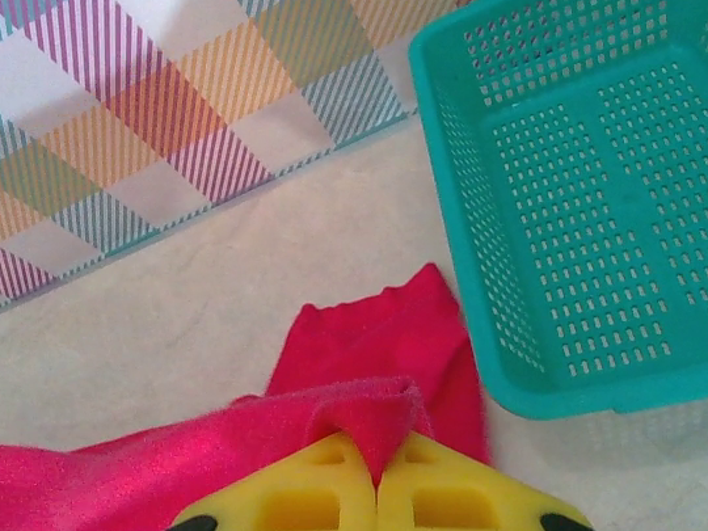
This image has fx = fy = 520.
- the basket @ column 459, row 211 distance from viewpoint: 34.4 cm.
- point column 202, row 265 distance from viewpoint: 58.5 cm.
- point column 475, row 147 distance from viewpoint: 46.8 cm.
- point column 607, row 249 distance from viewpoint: 39.6 cm.
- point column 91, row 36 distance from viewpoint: 45.8 cm.
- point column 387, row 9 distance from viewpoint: 47.9 cm.
